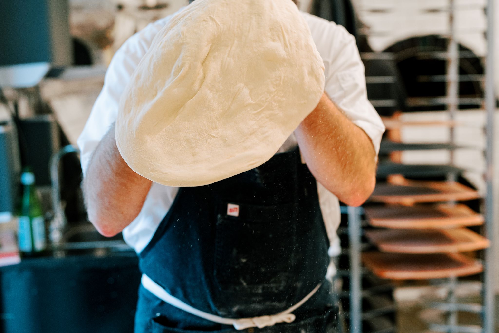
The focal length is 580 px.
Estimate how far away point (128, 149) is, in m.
0.76
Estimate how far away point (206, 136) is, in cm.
74.5
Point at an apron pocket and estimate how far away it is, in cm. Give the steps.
Position in the image: (255, 247)
Opposite edges: (249, 292), (261, 206)
Size in pixels = √((261 − 249)² + (292 − 206)²) = 87 px
True size ≈ 14.5 cm
Depth = focal length × true size ÷ size in pixels = 580 × 14.5 ÷ 87 = 96.7 cm
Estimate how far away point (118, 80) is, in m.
1.02
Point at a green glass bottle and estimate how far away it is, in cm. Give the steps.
Position in the image: (30, 218)
Opposite edges: (27, 168), (32, 254)
Size in pixels = √((32 − 27)² + (254 − 168)²) = 86 px
True size ≈ 31.1 cm
Depth = focal length × true size ÷ size in pixels = 580 × 31.1 ÷ 86 = 209.7 cm
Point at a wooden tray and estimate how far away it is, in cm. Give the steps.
Position in the image: (427, 240)
Opposite edges: (366, 235), (489, 241)
Size in pixels = √((489 − 366)² + (241 − 235)²) = 123 px
True size ≈ 42.2 cm
Depth = focal length × true size ÷ size in pixels = 580 × 42.2 ÷ 123 = 199.0 cm
